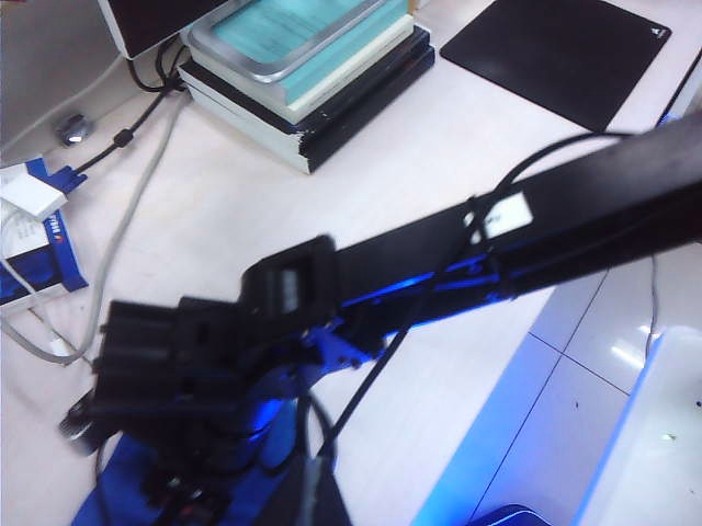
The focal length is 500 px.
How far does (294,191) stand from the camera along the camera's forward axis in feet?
2.027

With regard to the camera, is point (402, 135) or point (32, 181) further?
point (402, 135)

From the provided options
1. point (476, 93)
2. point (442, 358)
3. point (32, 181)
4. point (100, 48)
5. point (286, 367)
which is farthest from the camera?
point (476, 93)

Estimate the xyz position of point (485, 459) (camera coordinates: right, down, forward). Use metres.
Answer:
(0.294, 0.461, 1.179)

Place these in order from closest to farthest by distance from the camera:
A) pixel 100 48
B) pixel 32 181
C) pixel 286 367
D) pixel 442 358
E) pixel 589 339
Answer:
pixel 286 367 → pixel 442 358 → pixel 32 181 → pixel 100 48 → pixel 589 339

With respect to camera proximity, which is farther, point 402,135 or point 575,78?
point 575,78

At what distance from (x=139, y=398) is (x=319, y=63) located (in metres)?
0.471

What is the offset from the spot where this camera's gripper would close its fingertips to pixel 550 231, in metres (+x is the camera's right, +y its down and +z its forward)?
(0.086, -0.051, 0.108)

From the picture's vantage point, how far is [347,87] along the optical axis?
650 mm

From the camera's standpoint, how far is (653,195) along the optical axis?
0.627 feet

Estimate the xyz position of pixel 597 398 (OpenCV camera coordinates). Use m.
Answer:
(0.599, 0.339, 1.268)

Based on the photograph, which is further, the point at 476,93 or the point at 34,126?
the point at 476,93

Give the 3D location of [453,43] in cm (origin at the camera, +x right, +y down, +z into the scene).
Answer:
(14.6, -34.8, 78.6)

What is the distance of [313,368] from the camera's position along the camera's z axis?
0.246 m

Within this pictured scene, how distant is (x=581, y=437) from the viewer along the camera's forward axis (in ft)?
3.985

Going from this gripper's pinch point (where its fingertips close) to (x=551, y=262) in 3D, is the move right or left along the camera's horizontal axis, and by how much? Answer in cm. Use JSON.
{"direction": "right", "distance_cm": 8.9}

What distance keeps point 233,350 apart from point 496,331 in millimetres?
338

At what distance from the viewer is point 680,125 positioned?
0.649 feet

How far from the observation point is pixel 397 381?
49.6cm

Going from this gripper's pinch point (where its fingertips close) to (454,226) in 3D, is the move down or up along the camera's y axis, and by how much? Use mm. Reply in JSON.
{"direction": "up", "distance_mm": 55}

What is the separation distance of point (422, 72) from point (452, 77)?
0.150ft

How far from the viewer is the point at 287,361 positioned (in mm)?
242

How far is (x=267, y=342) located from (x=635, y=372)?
1.344 m

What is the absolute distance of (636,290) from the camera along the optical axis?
4.733ft

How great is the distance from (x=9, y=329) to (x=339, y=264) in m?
0.436

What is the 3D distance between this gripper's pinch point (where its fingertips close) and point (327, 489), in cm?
1.0

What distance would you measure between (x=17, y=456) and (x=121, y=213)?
274 mm
